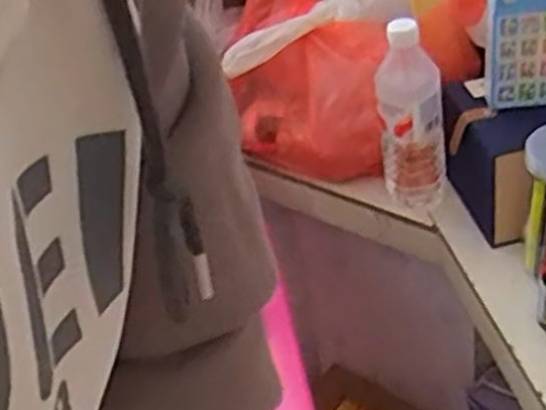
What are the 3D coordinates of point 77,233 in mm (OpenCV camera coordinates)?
(-59, 9, 259)

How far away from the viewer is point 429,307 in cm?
110.2

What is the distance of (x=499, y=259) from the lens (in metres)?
0.814

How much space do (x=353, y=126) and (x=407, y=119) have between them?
0.353 ft

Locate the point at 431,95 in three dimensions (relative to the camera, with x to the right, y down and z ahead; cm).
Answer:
(16.8, -11.6, 81.1)

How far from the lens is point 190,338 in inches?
12.70

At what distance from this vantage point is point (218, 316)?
1.063 ft

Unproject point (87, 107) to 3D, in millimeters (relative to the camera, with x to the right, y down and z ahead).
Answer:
(-51, -28, 234)

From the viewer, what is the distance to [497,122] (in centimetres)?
78.3

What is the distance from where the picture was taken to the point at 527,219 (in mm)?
750

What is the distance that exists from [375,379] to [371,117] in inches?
22.30

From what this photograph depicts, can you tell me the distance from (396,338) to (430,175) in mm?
381

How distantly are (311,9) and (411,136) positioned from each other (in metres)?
0.220

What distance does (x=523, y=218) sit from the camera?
0.760 meters

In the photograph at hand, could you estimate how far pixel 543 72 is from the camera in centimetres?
77.4

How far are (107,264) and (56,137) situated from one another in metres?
0.058

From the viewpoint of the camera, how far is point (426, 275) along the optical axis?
1081mm
